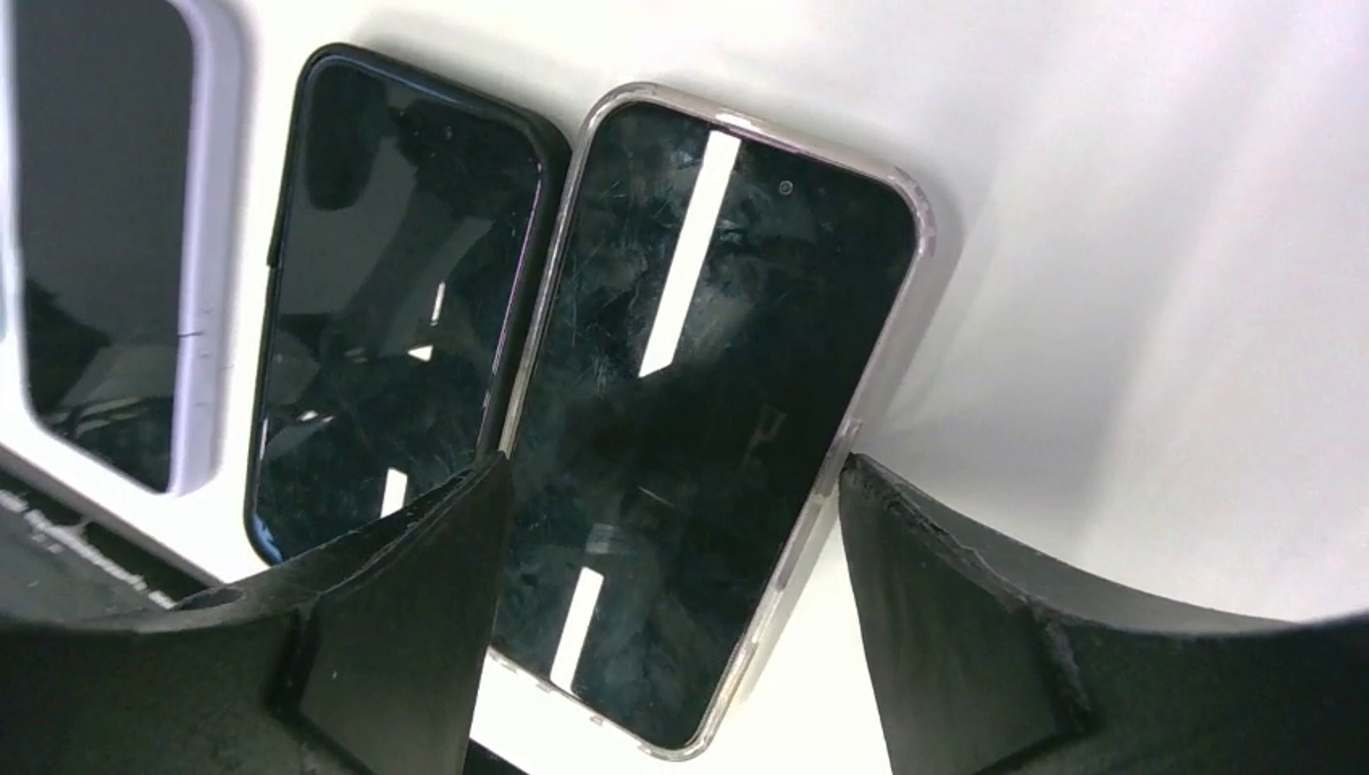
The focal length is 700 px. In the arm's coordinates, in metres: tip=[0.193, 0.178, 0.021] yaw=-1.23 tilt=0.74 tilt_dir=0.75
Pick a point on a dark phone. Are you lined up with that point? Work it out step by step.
Dark phone: at (107, 52)
Spot straight below the gripper: (681, 461)
Gap right in the image ≈ -0.161 m
Gap up in the image ≈ 0.097 m
Image right, in the arm's axes = (cos(yaw), sin(yaw)) = (cos(-1.23), sin(-1.23)) = (0.334, -0.942)
Image up, in the arm's axes = (-sin(yaw), cos(yaw)) = (0.942, 0.334)
Move = gap right × image right + gap up × image up = -0.161 × (0.334, -0.942) + 0.097 × (0.942, 0.334) = (0.038, 0.184) m
New position = tip + move = (0.193, 0.178) + (0.038, 0.184) = (0.231, 0.362) m
Length of the move = √(0.038² + 0.184²) = 0.188 m
Lined up (within 0.02 m)? 0.188 ≥ 0.02, so no
